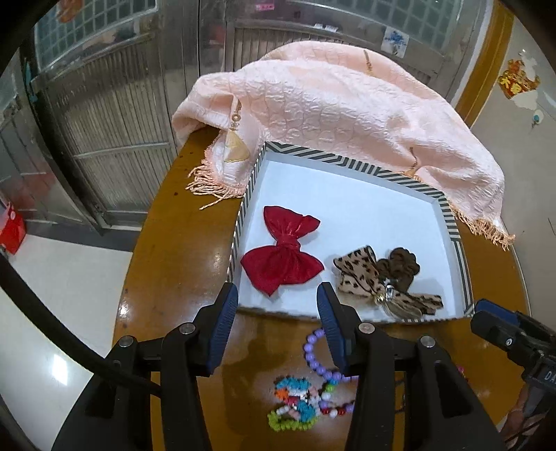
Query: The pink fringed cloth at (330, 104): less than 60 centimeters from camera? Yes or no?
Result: yes
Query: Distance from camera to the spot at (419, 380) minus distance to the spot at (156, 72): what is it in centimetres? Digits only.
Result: -38
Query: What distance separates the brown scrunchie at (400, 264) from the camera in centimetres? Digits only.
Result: 23
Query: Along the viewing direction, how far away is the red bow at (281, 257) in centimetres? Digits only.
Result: 22
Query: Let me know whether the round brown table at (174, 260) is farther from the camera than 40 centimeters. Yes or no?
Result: no
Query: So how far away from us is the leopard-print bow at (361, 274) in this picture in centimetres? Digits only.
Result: 20
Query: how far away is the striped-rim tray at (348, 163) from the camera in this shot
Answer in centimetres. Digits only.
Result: 30
